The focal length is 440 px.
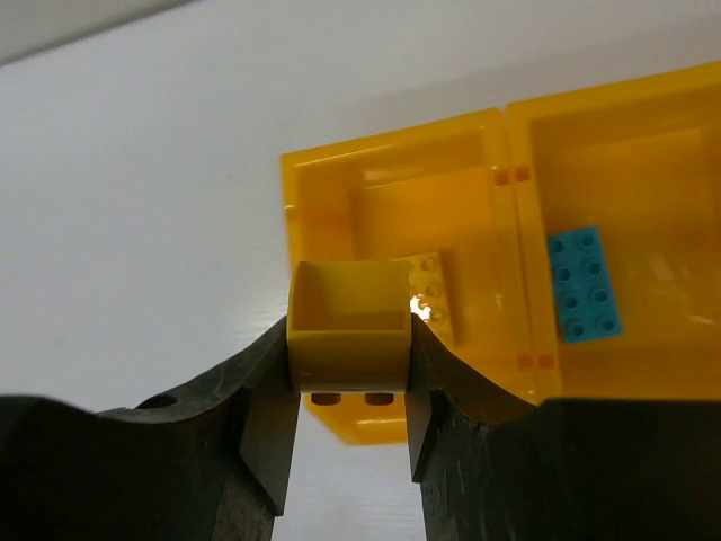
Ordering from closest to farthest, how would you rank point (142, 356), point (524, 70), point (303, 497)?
point (524, 70) < point (303, 497) < point (142, 356)

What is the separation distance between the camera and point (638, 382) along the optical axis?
25.8cm

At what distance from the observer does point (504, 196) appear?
0.694 ft

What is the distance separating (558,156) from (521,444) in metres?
0.263

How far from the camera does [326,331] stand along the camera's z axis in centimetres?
11.4

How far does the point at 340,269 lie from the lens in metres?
0.125

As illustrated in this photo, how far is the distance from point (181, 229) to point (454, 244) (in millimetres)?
217

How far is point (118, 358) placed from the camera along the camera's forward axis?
370mm

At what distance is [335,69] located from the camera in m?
0.318

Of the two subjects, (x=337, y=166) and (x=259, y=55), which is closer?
(x=337, y=166)

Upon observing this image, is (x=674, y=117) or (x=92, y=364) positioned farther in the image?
(x=92, y=364)

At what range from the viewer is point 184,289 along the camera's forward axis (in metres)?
0.352

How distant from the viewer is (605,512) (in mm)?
29

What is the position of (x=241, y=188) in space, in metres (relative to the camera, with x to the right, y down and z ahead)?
(-0.099, -0.060, 0.339)

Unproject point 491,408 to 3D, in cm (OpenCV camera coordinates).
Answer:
(2.0, 2.3, 7.3)

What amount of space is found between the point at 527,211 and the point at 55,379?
0.418 meters

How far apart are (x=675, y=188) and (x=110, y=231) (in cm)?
41.7

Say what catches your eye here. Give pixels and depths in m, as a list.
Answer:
- blue brick (582, 283): 0.251 m
- yellow lego (349, 320): 0.119 m
- yellow brick (435, 296): 0.282 m
